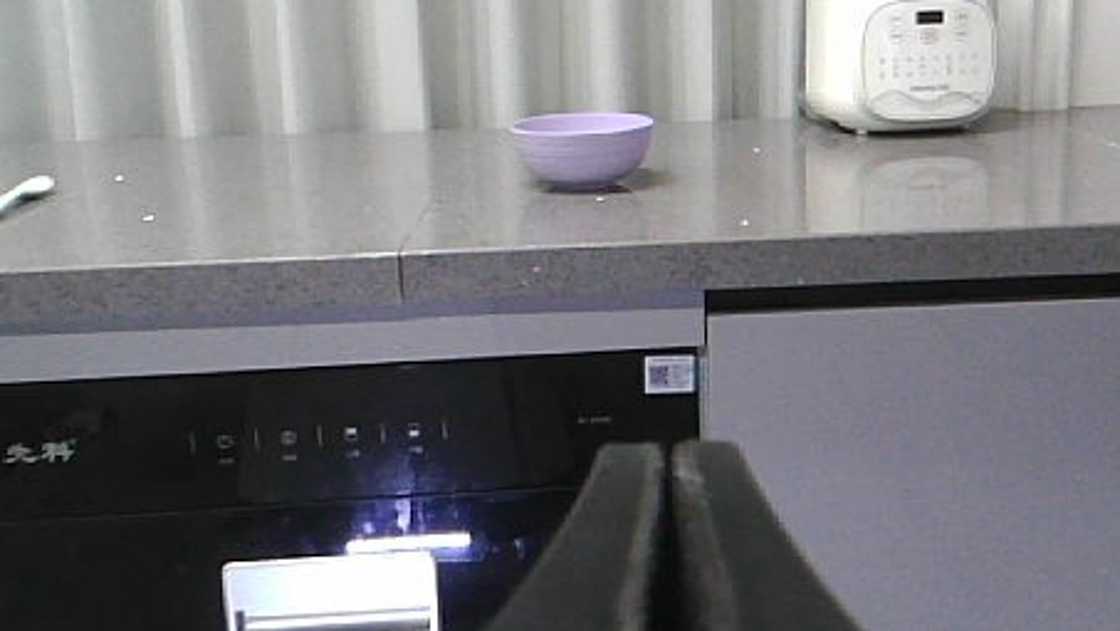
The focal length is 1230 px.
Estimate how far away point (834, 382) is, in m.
0.95
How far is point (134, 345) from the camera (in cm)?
90.9
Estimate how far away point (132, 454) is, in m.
0.93
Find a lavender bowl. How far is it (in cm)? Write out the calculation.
Location: (577, 152)
Edge pixels: (520, 150), (644, 150)
Span in the image = 644 - 520 = 124 px
Actual span ≈ 10.9 cm
Depth = focal length · actual span / span in the image = 1230 · 10.9 / 124 = 108.1 cm
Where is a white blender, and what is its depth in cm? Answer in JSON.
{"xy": [901, 3], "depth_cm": 130.7}
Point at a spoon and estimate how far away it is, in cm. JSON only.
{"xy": [16, 196], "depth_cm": 109.6}
